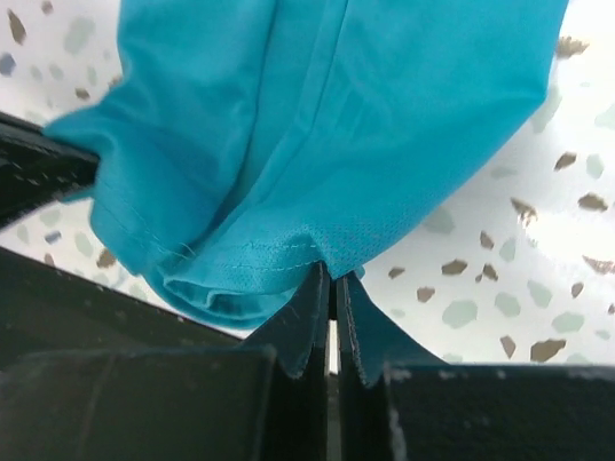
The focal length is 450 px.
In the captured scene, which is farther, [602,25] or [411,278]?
[411,278]

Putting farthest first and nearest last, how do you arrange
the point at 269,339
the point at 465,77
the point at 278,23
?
1. the point at 278,23
2. the point at 465,77
3. the point at 269,339

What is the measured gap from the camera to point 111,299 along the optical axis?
33.1 centimetres

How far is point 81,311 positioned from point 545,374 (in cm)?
36.4

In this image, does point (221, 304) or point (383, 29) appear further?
point (383, 29)

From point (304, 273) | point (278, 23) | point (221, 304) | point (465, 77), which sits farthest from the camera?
point (278, 23)

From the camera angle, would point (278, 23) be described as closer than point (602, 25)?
No

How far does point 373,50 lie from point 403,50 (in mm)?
14

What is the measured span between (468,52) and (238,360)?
21.1cm

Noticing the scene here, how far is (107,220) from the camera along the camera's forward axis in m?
0.196

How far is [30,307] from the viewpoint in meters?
0.359

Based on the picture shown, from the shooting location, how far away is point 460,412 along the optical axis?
3.0 cm

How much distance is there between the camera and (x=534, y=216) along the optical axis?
222 mm

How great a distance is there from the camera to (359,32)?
0.215 m

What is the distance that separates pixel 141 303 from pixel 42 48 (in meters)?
0.177

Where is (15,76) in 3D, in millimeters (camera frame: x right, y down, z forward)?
(-191, -101, 303)

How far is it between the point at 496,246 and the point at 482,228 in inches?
0.49

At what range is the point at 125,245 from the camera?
7.73 inches

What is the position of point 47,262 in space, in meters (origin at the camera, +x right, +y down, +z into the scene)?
(-0.191, 0.024, 0.344)

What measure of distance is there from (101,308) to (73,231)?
5.8cm

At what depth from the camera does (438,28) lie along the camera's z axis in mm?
206

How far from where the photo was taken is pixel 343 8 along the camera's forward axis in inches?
8.47

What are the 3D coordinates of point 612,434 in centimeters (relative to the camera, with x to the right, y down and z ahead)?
(2.0, 1.4, 2.9)
